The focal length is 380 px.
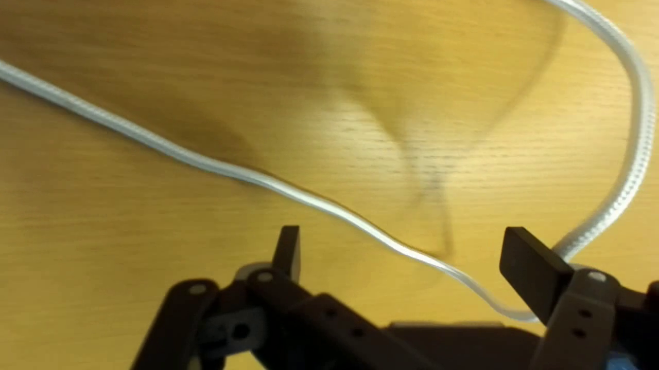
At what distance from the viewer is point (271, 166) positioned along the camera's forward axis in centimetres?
18.6

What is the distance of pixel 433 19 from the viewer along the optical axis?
0.542 feet

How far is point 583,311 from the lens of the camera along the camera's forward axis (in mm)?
92

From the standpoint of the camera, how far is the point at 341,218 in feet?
0.700

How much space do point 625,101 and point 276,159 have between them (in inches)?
8.08

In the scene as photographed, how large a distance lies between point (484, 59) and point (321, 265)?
14.5 centimetres

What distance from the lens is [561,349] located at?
0.077 meters

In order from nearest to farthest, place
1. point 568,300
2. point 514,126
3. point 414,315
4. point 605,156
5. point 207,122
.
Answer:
point 568,300 < point 207,122 < point 514,126 < point 605,156 < point 414,315

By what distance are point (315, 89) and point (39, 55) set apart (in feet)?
0.340

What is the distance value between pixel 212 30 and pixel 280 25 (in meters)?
0.026

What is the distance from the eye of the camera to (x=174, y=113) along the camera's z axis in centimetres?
16.0

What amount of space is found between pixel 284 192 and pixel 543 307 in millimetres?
122

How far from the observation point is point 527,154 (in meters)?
0.225

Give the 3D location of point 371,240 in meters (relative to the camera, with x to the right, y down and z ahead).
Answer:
(0.025, 0.033, 0.232)

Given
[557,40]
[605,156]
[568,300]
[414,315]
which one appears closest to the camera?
[568,300]

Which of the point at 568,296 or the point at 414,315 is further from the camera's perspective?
the point at 414,315

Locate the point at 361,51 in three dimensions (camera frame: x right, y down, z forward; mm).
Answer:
(13, -59, 165)

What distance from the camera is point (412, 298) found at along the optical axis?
0.277m

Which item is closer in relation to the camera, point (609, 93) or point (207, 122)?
point (207, 122)

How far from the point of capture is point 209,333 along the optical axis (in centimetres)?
10.1

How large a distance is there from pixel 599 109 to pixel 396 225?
0.135m

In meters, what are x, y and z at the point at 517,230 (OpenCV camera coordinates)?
(0.073, 0.017, 0.149)

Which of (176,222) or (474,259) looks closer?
(176,222)
